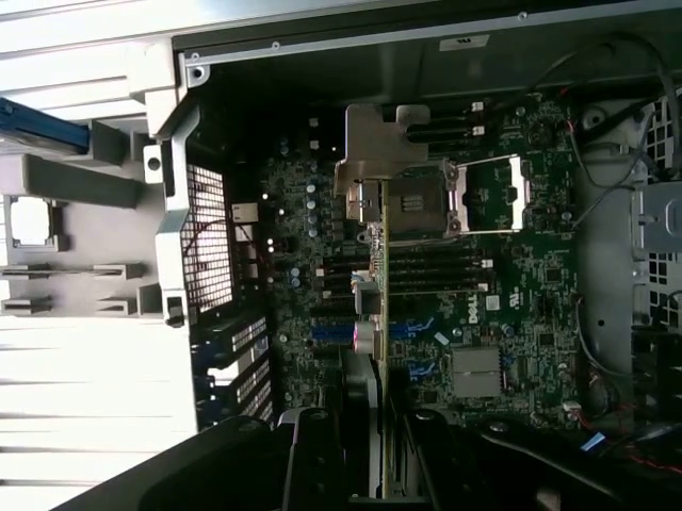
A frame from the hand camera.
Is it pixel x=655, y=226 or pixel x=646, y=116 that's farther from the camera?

pixel x=646, y=116

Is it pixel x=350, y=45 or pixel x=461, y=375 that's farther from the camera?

pixel x=461, y=375

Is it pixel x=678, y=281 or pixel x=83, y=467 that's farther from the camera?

pixel x=83, y=467

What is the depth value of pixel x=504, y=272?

about 37.9 cm

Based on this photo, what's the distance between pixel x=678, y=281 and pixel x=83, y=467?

about 61.9 cm

